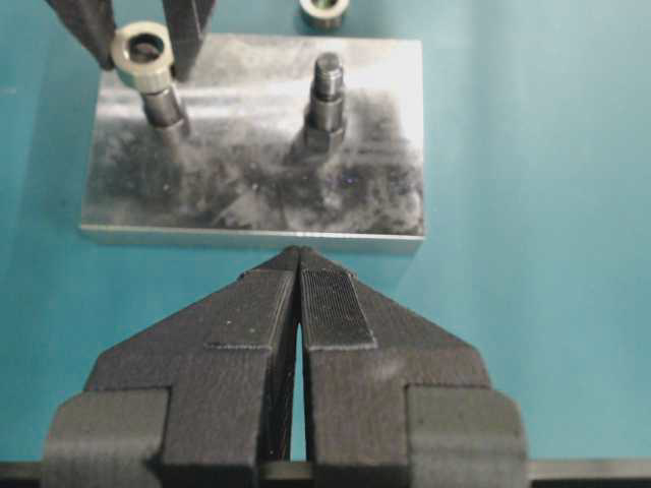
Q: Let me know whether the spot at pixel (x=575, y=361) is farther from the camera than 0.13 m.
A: Yes
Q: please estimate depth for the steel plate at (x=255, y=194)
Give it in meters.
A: 0.282 m
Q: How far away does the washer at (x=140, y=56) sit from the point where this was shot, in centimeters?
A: 24.0 cm
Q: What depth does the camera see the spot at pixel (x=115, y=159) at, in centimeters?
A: 28.6 cm
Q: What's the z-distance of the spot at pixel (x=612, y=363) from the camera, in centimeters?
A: 28.2 cm
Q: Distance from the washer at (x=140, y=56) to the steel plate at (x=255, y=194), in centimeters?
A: 7.5 cm
